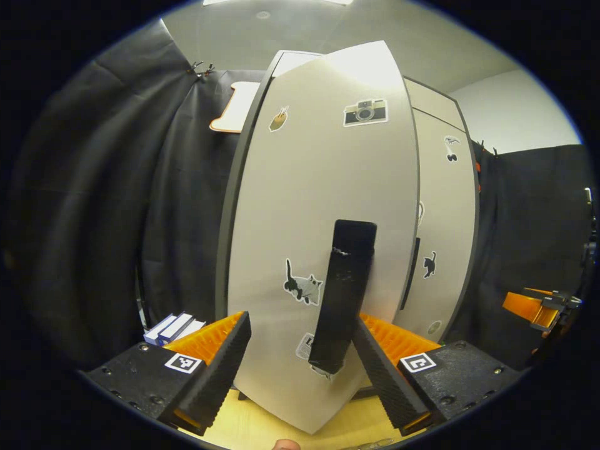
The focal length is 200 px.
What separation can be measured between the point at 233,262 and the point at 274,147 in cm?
19.5

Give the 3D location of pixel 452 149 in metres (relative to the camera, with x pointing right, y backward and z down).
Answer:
(0.344, -0.322, -0.197)

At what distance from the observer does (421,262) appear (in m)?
0.309

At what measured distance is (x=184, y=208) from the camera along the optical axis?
620 mm

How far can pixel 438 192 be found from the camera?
0.314m

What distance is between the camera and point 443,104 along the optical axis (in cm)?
33.1

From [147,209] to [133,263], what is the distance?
0.692 ft

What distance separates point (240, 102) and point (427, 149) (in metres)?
0.670

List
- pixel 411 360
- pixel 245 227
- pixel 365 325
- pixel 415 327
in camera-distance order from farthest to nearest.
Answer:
pixel 415 327 > pixel 245 227 > pixel 365 325 > pixel 411 360

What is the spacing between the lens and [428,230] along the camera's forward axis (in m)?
0.311

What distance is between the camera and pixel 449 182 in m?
0.316

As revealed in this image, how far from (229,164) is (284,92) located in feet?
1.422

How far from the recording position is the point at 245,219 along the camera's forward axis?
0.268 m

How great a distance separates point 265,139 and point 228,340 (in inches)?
10.95

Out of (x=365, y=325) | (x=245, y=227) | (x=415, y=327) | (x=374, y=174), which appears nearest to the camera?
(x=365, y=325)

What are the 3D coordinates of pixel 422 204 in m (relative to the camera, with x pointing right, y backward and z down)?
(0.222, -0.312, -0.043)

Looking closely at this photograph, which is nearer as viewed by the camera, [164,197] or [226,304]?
[226,304]

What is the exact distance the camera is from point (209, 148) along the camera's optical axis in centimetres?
62.1

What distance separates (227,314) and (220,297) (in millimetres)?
33

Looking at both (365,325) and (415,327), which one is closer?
(365,325)

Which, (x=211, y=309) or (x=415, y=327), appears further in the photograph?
(x=211, y=309)

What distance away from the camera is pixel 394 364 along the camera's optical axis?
0.066 m

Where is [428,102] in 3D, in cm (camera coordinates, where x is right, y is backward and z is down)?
(32.0, -32.9, -35.1)
